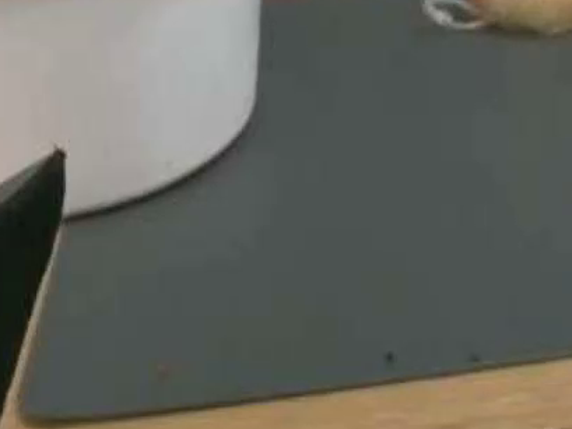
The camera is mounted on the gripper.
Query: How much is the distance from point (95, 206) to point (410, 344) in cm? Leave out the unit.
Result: 15.0
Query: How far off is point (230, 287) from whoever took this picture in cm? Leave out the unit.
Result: 26.1
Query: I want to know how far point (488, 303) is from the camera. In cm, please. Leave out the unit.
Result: 24.8
